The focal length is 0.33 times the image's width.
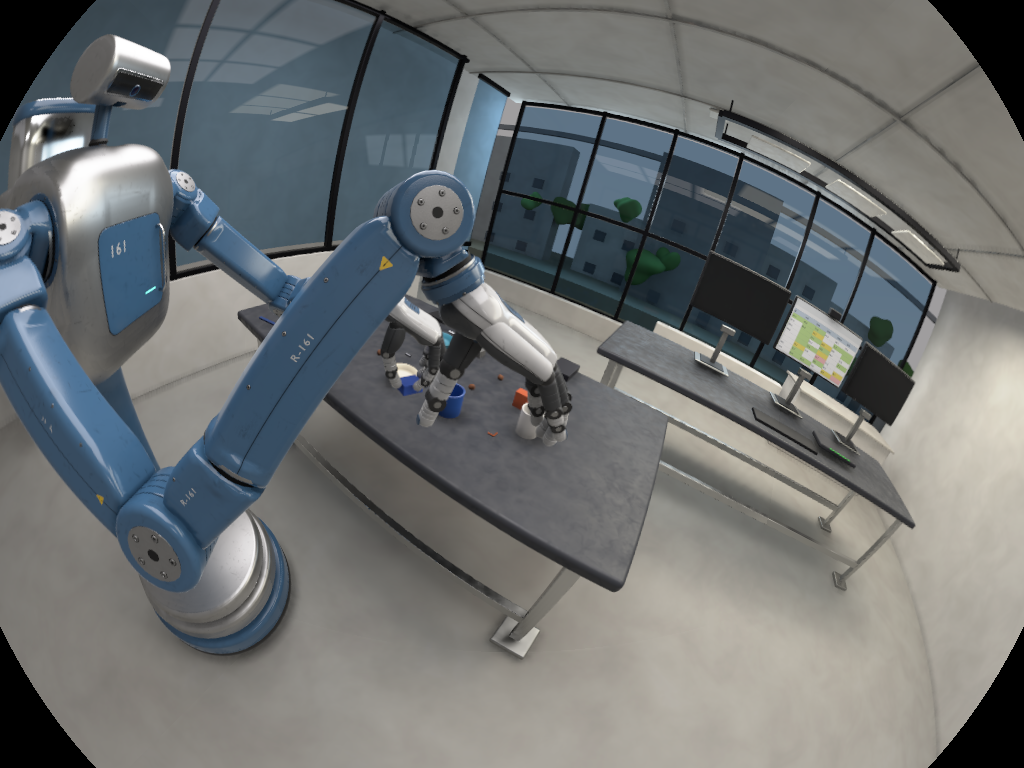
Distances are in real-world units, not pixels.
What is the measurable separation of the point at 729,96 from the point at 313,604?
4026 millimetres

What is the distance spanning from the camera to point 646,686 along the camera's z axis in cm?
90.1

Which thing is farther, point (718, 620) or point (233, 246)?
point (718, 620)

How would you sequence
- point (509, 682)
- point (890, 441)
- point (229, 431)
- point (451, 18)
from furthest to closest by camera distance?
point (890, 441), point (451, 18), point (509, 682), point (229, 431)

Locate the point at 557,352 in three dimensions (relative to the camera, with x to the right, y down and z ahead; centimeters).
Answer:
(46.7, -32.3, 347.5)

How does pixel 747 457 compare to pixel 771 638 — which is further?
pixel 747 457

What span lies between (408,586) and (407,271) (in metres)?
1.280

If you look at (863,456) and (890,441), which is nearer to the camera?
(863,456)

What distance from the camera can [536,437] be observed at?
3.128 feet

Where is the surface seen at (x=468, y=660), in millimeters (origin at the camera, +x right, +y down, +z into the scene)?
(-155, 984, 929)

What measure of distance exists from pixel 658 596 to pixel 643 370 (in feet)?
3.739

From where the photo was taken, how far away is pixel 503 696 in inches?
32.65

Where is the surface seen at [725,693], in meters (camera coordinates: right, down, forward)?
(0.935, 1.356, 0.836)

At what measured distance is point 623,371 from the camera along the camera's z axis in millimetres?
3510

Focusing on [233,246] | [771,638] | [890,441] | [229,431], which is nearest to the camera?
[229,431]

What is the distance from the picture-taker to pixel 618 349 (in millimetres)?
1785

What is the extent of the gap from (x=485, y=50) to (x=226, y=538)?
3971 millimetres

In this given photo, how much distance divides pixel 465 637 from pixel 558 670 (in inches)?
14.73

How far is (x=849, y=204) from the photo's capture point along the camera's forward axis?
1.545 metres

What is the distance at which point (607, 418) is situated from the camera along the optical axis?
1.138 m

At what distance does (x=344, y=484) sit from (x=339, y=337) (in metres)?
1.174

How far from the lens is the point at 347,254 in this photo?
0.761 ft

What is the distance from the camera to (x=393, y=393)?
0.957 meters
